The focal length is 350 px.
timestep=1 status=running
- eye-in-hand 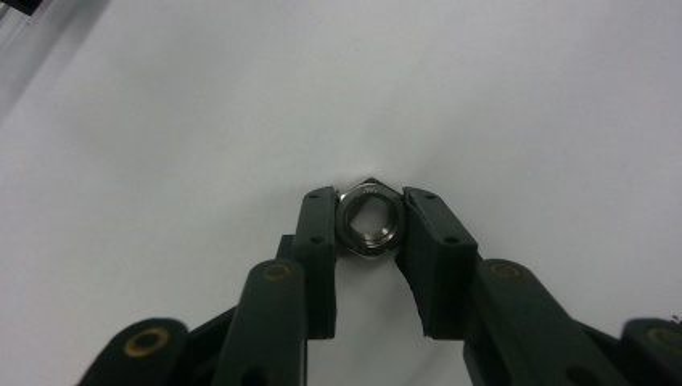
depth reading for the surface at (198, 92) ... 10.7 centimetres.
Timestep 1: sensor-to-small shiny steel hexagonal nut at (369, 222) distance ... 10.1 centimetres.
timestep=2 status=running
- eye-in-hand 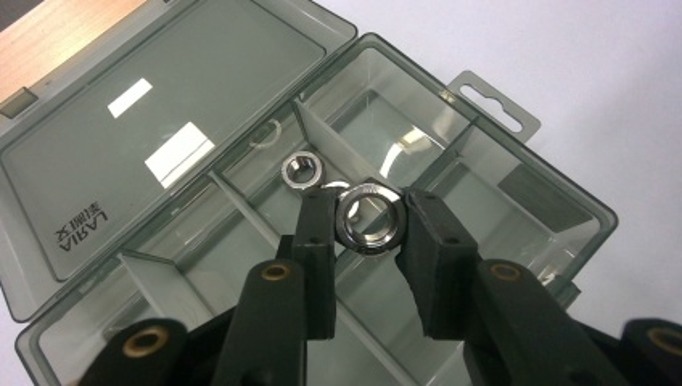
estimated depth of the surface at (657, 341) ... 5.4 centimetres.
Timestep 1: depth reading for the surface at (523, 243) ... 11.3 centimetres.
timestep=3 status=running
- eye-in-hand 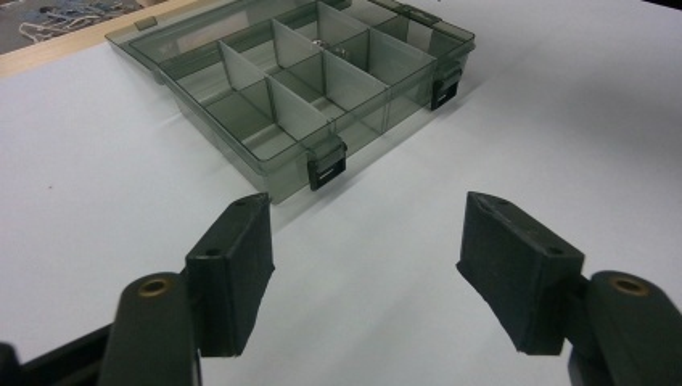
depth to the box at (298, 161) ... 19.6 centimetres.
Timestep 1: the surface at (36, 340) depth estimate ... 11.3 centimetres.
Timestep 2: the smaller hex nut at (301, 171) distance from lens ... 18.0 centimetres.
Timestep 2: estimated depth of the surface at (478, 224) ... 17.0 centimetres.
